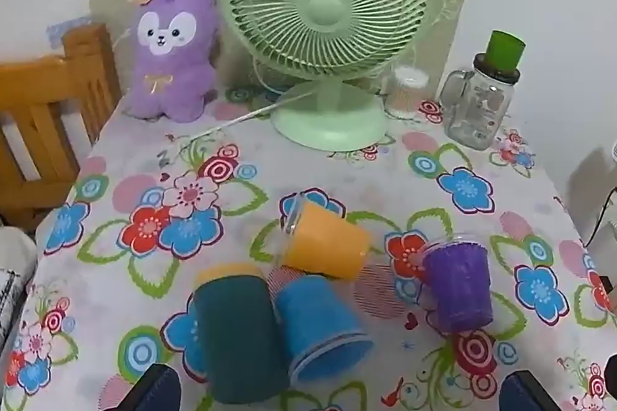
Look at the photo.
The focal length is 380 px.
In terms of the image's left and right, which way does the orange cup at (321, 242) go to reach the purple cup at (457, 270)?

right

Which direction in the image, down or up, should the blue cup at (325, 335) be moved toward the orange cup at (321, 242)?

up

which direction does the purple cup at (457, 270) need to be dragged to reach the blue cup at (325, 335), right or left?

left

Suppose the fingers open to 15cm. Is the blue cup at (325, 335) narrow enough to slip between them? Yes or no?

yes

